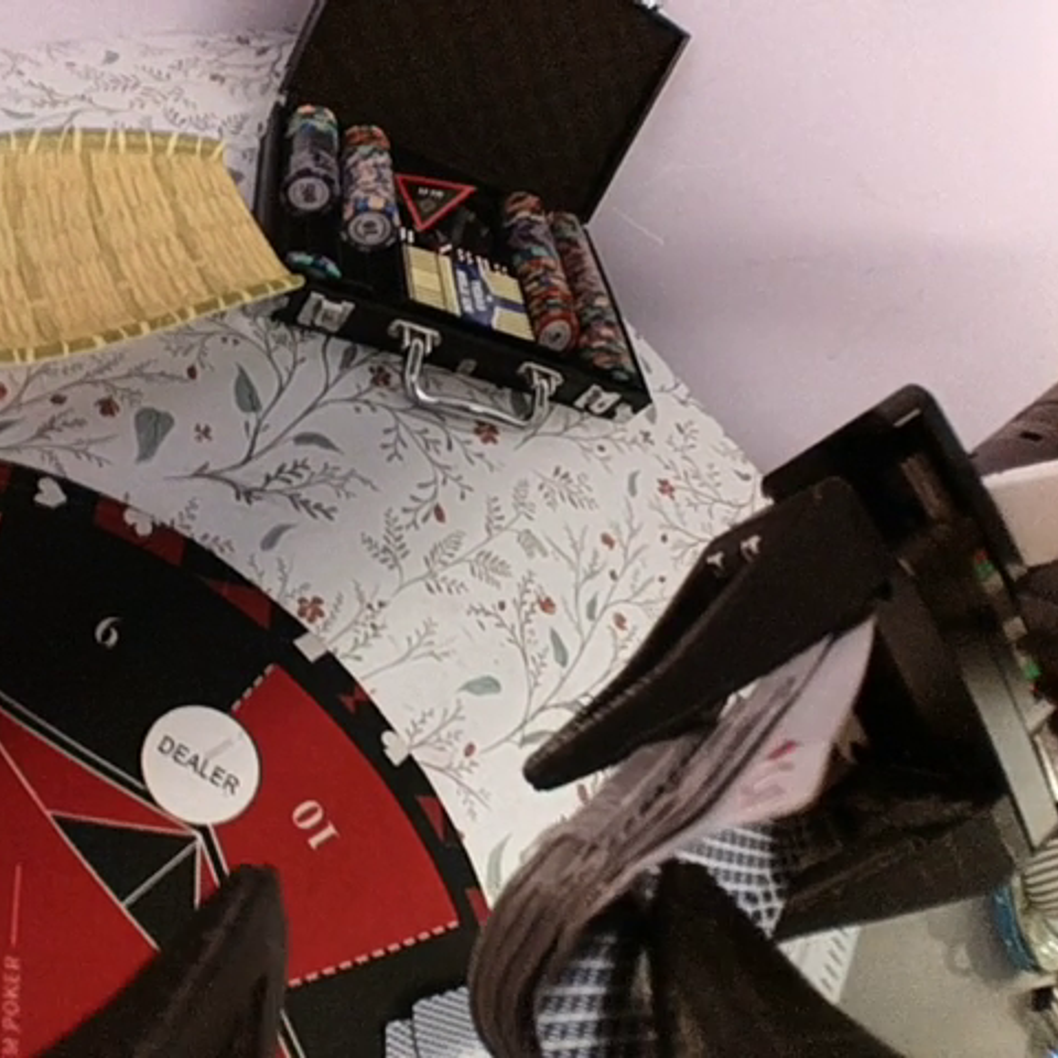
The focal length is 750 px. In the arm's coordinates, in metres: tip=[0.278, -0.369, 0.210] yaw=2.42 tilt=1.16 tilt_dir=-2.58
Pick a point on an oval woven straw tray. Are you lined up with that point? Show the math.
Oval woven straw tray: at (36, 243)
Going straight down, the gripper lands at: (465, 899)
Offset right in the image: about -0.149 m
Offset up in the image: about 0.301 m
Image right, in the arm's axes = (cos(yaw), sin(yaw)) = (cos(2.42), sin(2.42)) = (-0.751, 0.661)
Image up, in the arm's axes = (-sin(yaw), cos(yaw)) = (-0.661, -0.751)
Move = offset right * image right + offset up * image up = -0.149 * (-0.751, 0.661) + 0.301 * (-0.661, -0.751) = (-0.087, -0.325) m
Goal = tip + move = (0.278, -0.369) + (-0.087, -0.325) = (0.191, -0.694) m
Distance to move = sqrt((-0.087)^2 + (-0.325)^2) = 0.336 m
Lined up (within 0.02 m)? 0.336 >= 0.02, so no
